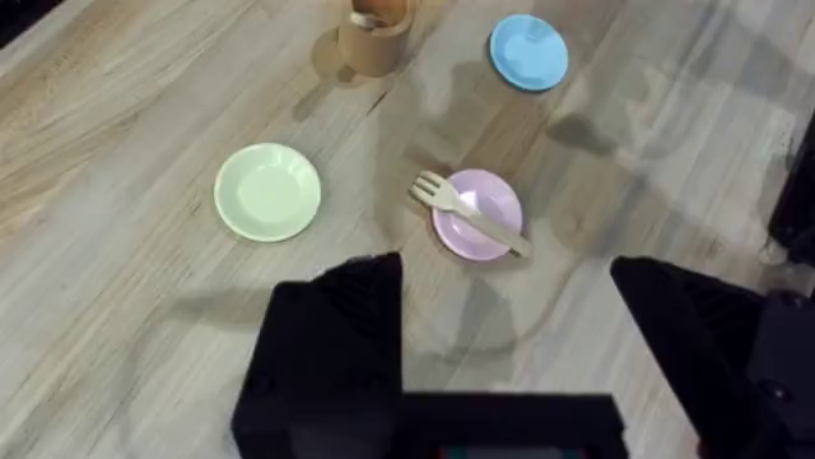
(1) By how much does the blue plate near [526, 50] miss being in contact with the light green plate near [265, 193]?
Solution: 19.6 cm
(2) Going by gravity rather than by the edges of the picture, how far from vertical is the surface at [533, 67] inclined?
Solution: 84 deg
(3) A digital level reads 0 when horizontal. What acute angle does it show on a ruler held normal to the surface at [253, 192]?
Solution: 88 deg
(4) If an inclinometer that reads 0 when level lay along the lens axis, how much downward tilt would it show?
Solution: 72 deg
